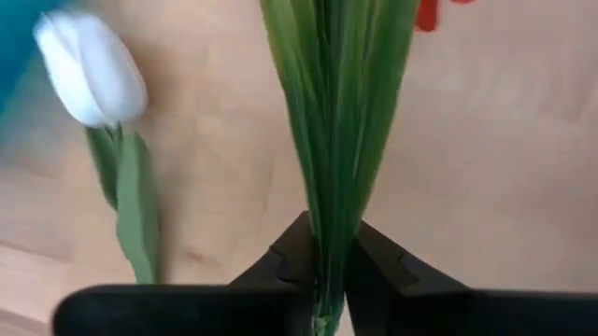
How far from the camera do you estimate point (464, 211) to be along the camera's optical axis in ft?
0.466

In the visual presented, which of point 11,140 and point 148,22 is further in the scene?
point 11,140

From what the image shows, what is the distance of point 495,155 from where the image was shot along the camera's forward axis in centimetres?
13.6

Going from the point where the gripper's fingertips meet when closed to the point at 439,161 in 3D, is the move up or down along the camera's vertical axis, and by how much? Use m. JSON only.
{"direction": "up", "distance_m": 0.023}

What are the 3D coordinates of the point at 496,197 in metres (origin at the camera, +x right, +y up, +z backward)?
(0.091, -0.013, -0.139)

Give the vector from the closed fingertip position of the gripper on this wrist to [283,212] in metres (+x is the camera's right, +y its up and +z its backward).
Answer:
(-0.019, -0.003, -0.044)

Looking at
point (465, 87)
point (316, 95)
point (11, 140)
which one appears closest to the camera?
point (316, 95)

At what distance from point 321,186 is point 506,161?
0.102 metres

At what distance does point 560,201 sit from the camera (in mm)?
136

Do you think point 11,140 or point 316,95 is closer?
point 316,95

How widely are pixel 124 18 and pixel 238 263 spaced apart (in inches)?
5.35

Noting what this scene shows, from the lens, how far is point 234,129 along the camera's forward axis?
0.148 metres

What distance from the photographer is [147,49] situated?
146 mm

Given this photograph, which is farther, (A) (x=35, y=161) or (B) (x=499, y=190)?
(A) (x=35, y=161)

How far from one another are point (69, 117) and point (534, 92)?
0.226 m

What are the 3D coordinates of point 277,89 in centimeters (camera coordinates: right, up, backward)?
(-1.0, 3.8, -14.2)

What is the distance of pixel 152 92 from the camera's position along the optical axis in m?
0.150

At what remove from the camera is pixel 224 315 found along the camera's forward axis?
34mm

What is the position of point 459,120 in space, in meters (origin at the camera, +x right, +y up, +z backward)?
(0.072, 0.022, -0.135)

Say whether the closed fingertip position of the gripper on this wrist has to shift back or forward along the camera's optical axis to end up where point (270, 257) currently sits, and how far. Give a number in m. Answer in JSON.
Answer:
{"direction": "back", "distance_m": 0.041}

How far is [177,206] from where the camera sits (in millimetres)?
160

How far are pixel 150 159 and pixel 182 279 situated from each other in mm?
69

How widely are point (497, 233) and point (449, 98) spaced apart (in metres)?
0.069

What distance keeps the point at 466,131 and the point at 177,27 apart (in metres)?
0.143

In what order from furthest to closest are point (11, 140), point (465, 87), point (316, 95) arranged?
point (11, 140), point (465, 87), point (316, 95)

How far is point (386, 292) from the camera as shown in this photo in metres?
0.062

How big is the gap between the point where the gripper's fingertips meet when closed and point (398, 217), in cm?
5.3
